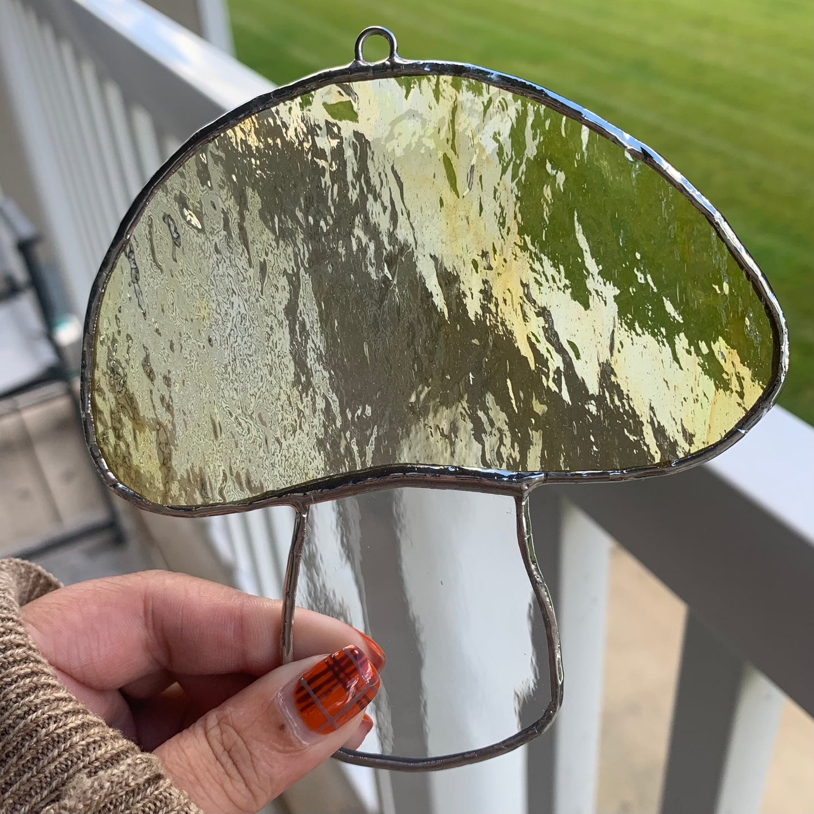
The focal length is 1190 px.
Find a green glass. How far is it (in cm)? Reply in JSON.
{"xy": [418, 300], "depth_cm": 24.8}
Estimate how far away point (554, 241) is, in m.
0.234
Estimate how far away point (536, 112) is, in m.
0.225
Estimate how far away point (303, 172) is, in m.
0.240
